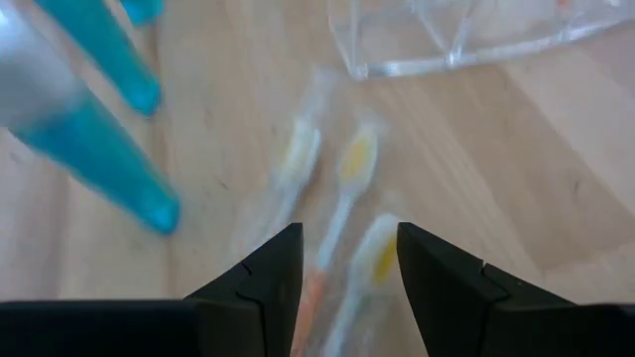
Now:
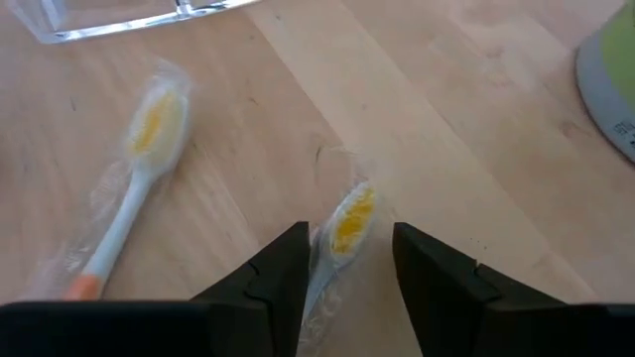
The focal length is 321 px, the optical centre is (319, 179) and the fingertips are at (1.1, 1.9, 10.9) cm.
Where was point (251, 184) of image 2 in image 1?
[517, 205]
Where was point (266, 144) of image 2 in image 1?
[527, 174]
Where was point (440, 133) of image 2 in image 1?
out of view
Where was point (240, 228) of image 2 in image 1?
[513, 241]
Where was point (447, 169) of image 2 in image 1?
out of view
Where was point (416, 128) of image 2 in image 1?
out of view
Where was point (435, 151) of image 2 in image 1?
out of view
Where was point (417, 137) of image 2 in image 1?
out of view
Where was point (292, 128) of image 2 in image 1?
[549, 163]
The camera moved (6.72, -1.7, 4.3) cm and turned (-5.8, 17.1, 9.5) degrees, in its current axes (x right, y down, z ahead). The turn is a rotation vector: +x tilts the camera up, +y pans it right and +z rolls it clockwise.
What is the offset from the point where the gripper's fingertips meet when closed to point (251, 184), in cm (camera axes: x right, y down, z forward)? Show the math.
In image 1: (517, 205)
Lens distortion: small
With the camera's turn undone = (517, 205) rotated by (5.8, -17.1, -9.5) degrees = (402, 149)
Shift in x = 402 - 251 = 151 px
Pixels from centre = 402 - 319 = 83 px
Depth = (focal length * move right - pixels from centre * move ahead) / shift = (321 * 6.72 - 83 * 4.3) / 151 = (2157.12 - 356.9) / 151 = 1800.22 / 151 = 11.9 cm
Right of the camera = (x - centre x) * depth / focal length = (251 - 319) * 11.9 / 321 = -2.5 cm
Down from the camera = (y - centre y) * depth / focal length = (184 - 179) * 11.9 / 321 = 0.2 cm
Offset = (right, down, depth) - fingertips = (-2.5, 0.2, 11.9) - (1.1, 1.9, 10.9) = (-3.6, -1.7, 1.0) cm
Between the fingers? no
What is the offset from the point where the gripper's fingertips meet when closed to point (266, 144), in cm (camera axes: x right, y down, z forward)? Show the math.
In image 1: (527, 174)
Lens distortion: small
With the camera's turn undone = (527, 174) rotated by (5.8, -17.1, -9.5) degrees = (406, 121)
Shift in x = 406 - 266 = 140 px
Pixels from centre = 406 - 319 = 87 px
Depth = (focal length * move right - pixels from centre * move ahead) / shift = (321 * 6.72 - 87 * 4.3) / 140 = (2157.12 - 374.1) / 140 = 1783.02 / 140 = 12.7 cm
Right of the camera = (x - centre x) * depth / focal length = (266 - 319) * 12.7 / 321 = -2.1 cm
Down from the camera = (y - centre y) * depth / focal length = (144 - 179) * 12.7 / 321 = -1.4 cm
Offset = (right, down, depth) - fingertips = (-2.1, -1.4, 12.7) - (1.1, 1.9, 10.9) = (-3.2, -3.3, 1.8) cm
Between the fingers? no
